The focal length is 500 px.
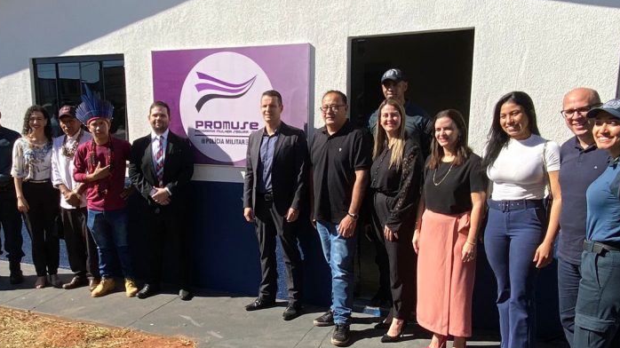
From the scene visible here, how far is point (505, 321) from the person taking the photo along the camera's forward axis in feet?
11.5

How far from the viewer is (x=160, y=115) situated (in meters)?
4.70

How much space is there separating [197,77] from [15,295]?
2.96m

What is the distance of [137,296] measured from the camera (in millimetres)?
4905

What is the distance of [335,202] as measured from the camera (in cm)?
410

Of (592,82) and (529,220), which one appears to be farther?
(592,82)

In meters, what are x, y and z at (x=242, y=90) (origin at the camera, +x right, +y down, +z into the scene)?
(-0.64, -0.78, 4.71)

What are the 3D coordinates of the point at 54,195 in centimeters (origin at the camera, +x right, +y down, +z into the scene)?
(-272, 23, 509)

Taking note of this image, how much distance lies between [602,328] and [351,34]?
9.35 feet

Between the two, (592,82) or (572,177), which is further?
(592,82)

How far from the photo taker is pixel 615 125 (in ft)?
8.65

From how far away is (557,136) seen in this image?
3977 millimetres

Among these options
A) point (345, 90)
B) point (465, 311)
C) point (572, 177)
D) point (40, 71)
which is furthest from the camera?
point (40, 71)

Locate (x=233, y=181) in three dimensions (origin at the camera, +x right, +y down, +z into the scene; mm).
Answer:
(-758, 75, 4875)

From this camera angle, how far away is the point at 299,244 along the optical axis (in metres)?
4.71

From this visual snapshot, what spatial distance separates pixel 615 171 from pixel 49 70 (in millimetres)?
5469

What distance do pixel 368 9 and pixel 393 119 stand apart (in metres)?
1.08

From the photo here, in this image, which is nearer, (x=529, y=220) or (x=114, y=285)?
(x=529, y=220)

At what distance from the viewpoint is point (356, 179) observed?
4025 millimetres

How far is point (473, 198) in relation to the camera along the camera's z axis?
3522 mm

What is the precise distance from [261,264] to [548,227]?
2.50 m

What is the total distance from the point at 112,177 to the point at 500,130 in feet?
11.3

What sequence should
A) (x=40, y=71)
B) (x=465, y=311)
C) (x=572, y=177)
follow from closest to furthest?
(x=572, y=177)
(x=465, y=311)
(x=40, y=71)
